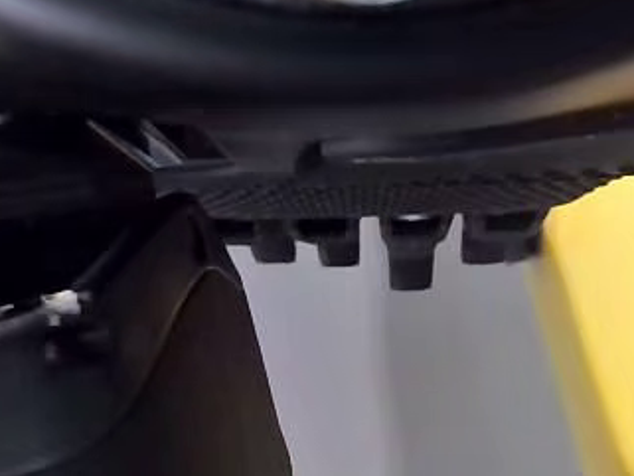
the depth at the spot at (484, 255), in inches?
4.7 in or so.
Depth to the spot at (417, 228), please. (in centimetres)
Close to 12.0 cm.
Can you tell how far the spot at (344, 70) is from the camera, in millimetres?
It's 55 mm away.
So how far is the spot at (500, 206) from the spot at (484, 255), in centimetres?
Just about 2.8 cm.
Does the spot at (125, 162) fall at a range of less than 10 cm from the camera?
yes
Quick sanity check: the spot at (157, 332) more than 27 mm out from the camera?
yes
